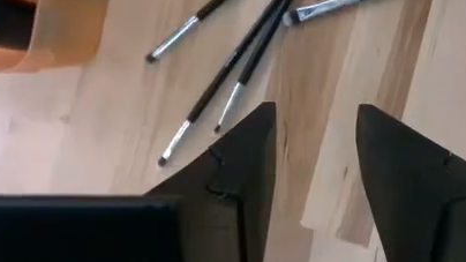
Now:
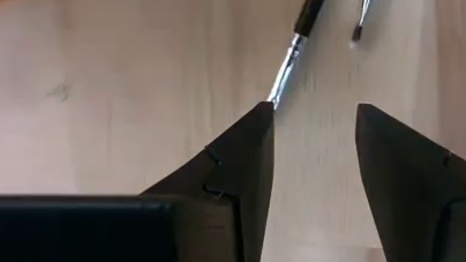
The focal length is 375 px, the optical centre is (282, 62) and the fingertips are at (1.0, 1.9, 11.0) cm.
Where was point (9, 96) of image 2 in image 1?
[40, 114]
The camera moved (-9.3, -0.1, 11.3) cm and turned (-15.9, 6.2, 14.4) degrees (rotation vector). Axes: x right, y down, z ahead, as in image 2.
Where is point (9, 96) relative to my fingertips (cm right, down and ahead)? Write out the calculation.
Match in image 1: (40, 114)
Lens distortion: small, but the parallax is too slight for a reliable depth
Estimated depth ≈ 14.5 cm
Right of the camera = (x − centre x) × depth ÷ focal length = (9 − 282) × 14.5 ÷ 375 = -10.6 cm
Down from the camera = (y − centre y) × depth ÷ focal length = (96 − 62) × 14.5 ÷ 375 = 1.3 cm
Offset = (right, down, depth) − fingertips = (-10.6, 1.3, 14.5) − (1.0, 1.9, 11.0) = (-11.6, -0.6, 3.5) cm
If I closed now, would that point be between the fingertips? no
